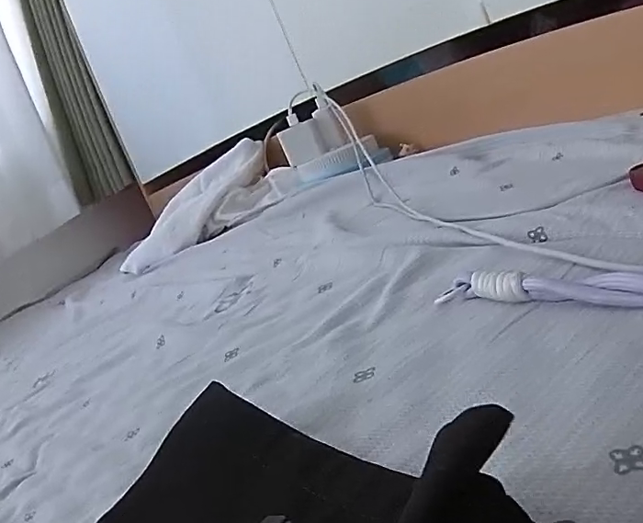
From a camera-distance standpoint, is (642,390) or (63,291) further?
(63,291)

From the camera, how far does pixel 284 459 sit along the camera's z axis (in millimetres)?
251

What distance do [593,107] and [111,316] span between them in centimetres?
62.8

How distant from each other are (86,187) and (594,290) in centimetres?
173.2

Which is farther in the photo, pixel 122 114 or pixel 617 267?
pixel 122 114

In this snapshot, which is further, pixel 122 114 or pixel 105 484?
pixel 122 114

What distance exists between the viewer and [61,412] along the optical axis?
1.761 ft

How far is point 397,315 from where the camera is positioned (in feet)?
1.168

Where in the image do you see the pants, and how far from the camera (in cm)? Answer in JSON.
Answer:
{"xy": [265, 479], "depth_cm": 24.6}

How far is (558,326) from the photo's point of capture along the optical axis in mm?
263

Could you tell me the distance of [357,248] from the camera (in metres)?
0.526

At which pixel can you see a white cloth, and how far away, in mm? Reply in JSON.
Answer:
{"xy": [201, 213], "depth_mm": 1083}

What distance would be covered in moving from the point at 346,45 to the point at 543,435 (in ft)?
2.855

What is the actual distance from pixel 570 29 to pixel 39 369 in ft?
2.387

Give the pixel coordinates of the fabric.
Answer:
[458, 452]

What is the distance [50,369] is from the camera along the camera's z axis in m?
0.734

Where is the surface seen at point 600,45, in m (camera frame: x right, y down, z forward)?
(0.293, -0.245, 0.682)

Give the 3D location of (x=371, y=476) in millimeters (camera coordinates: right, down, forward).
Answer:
(16, 72, 222)

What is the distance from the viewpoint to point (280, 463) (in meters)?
0.251

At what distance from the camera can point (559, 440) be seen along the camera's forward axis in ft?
0.638
